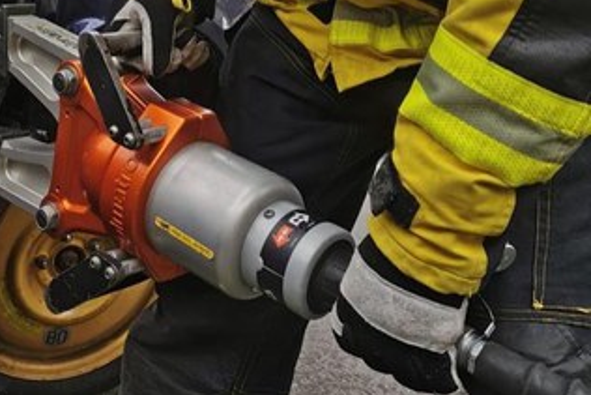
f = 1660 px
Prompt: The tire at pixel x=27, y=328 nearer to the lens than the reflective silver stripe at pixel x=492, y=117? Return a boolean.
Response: False

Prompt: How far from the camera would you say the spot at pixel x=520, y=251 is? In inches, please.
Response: 74.3 in

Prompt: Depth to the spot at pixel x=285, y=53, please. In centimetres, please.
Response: 225.9 cm

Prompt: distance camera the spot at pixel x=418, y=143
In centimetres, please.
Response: 181.4 cm

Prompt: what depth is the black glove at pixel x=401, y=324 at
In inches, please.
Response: 71.1 in

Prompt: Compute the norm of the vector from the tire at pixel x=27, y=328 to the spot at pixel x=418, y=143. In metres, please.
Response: 1.315 m

